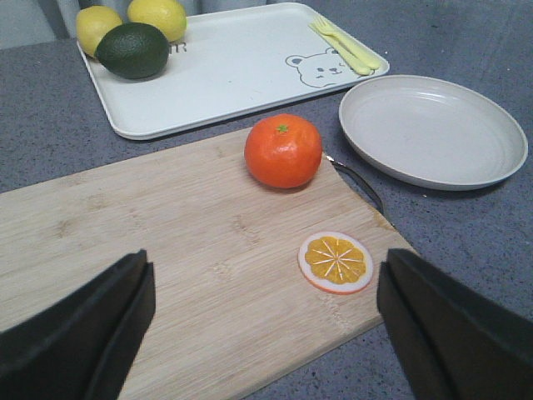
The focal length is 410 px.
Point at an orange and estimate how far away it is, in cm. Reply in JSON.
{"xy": [284, 142], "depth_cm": 34.9}
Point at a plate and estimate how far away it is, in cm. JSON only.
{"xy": [434, 133], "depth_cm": 47.4}
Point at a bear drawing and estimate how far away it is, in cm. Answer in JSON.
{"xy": [322, 70], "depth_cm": 57.1}
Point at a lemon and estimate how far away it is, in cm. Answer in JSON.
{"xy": [165, 14], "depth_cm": 55.6}
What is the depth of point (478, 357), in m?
0.073
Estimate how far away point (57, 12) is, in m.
0.591
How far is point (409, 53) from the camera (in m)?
0.627
